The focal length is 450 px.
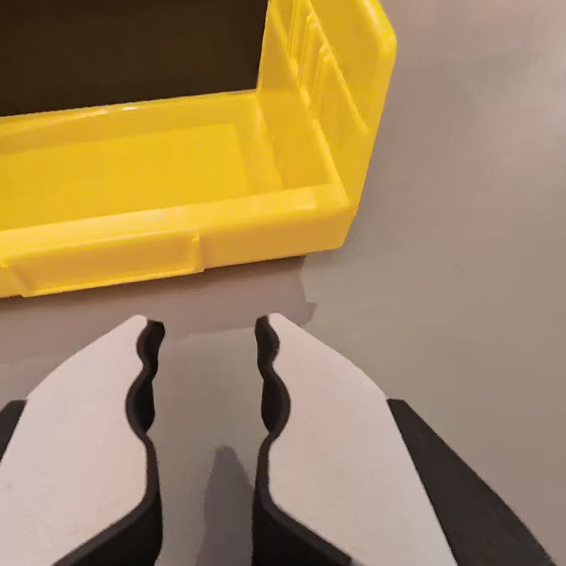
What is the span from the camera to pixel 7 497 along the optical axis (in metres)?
0.061

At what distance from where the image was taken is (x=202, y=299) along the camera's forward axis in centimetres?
21.6

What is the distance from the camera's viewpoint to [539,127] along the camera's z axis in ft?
1.006

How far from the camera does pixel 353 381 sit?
9.9 cm

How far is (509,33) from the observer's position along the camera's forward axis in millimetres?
365

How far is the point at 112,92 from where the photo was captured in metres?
0.281

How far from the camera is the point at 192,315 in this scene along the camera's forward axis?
0.210 metres

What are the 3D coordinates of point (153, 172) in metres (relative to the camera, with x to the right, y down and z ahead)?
(-0.078, -0.060, 0.261)

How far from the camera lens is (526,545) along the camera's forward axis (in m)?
0.066

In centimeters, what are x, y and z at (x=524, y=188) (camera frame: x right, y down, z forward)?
(12.3, -4.5, 27.6)

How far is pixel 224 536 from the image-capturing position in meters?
0.154
